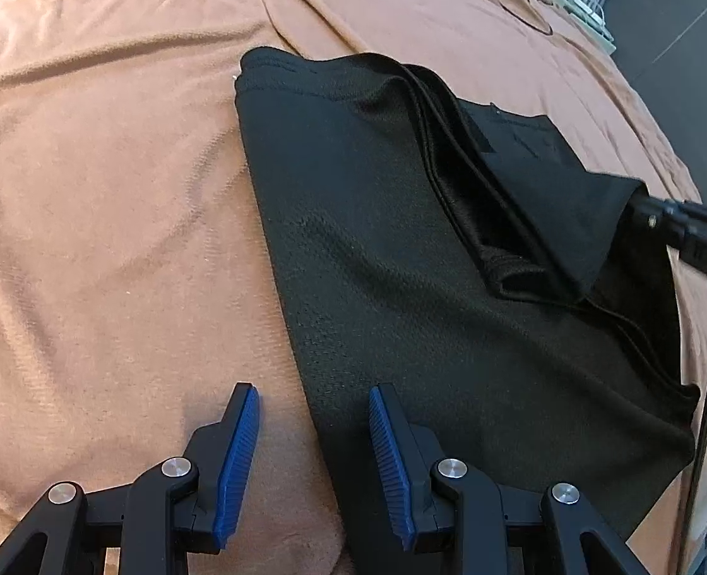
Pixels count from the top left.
1. nearer the camera? the spot at pixel (129,393) or the spot at pixel (187,55)
The spot at pixel (129,393)
2. Identify whichever of the spot at pixel (278,447) and the spot at pixel (428,349) lies farther from the camera.
The spot at pixel (428,349)
3. Point to an orange-brown bed cover.
(55,170)
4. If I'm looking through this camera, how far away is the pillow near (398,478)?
No pillow visible
